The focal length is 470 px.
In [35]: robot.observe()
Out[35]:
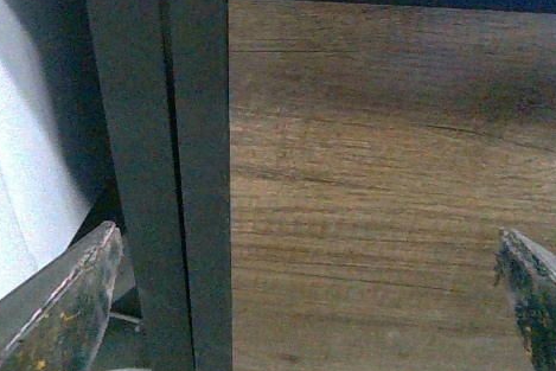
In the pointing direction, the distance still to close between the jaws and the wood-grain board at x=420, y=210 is 15.4 cm.
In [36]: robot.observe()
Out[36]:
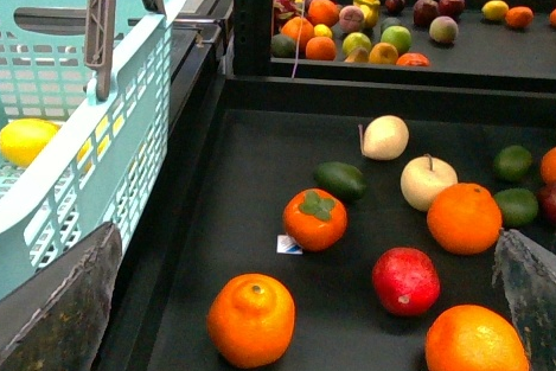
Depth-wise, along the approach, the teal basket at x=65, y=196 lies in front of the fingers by 14.2 cm.
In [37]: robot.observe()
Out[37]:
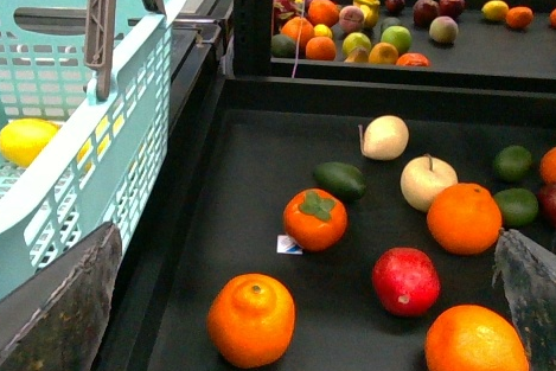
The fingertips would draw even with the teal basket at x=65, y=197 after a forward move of 14.1 cm.
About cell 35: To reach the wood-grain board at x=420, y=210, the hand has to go right.
